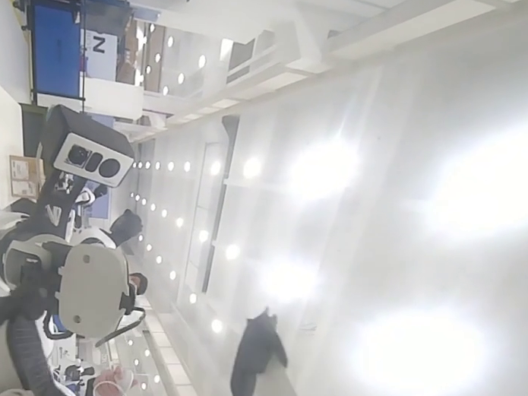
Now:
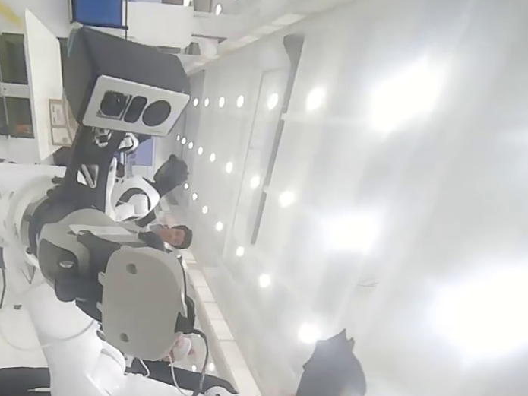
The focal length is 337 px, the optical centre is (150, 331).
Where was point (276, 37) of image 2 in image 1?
[216, 117]
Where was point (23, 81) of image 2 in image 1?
out of view
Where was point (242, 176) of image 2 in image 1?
[192, 231]
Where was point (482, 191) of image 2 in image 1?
[392, 249]
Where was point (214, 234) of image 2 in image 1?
[168, 282]
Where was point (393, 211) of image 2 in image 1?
[324, 264]
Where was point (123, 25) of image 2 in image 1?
[80, 97]
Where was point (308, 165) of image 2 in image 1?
[249, 223]
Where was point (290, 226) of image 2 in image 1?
[237, 276]
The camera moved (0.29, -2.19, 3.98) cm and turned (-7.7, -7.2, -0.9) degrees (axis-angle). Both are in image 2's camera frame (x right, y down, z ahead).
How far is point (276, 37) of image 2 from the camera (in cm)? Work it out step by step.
In image 1: (216, 117)
Lens distortion: small
Corrected for the turn = (216, 117) rotated by (7.7, 7.2, 0.9) degrees = (275, 39)
Parallax in y = 39 − 37 = 2 px, too small to triangulate
Depth by eye ≈ 543.4 cm
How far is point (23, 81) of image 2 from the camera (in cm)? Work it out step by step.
In image 1: out of view, so can't triangulate
Depth by eye ≈ 254.8 cm
